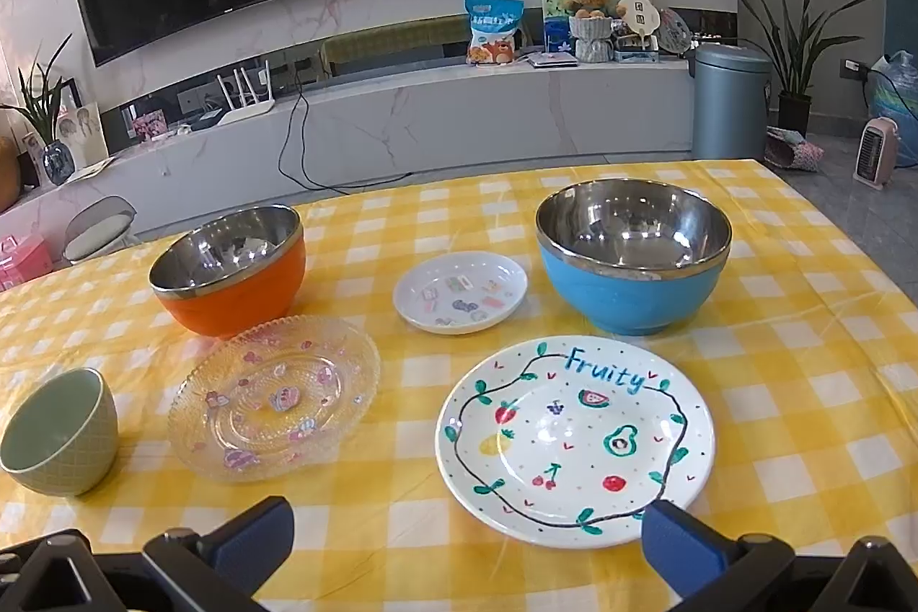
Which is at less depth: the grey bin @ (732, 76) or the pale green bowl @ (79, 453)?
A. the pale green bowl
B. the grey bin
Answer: A.
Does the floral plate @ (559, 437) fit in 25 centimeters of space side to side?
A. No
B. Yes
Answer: B.
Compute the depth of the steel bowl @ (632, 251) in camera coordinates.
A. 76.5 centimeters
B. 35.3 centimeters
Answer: B.
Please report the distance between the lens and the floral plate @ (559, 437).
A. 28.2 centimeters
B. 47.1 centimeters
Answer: A.
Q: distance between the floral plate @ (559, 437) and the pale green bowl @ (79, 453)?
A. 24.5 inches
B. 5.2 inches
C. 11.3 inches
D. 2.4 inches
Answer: C.
